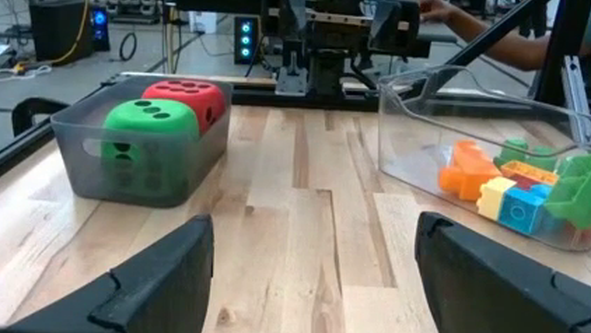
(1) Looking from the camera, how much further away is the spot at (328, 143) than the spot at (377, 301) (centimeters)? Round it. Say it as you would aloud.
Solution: Twenty-seven centimetres
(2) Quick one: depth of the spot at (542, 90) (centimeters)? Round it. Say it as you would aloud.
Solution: Seventy-three centimetres
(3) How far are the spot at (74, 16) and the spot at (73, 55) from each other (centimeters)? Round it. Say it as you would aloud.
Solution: Thirty-six centimetres
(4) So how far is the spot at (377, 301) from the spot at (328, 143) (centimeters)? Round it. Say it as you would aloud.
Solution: Thirty centimetres
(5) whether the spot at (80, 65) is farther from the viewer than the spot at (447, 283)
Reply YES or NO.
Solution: YES
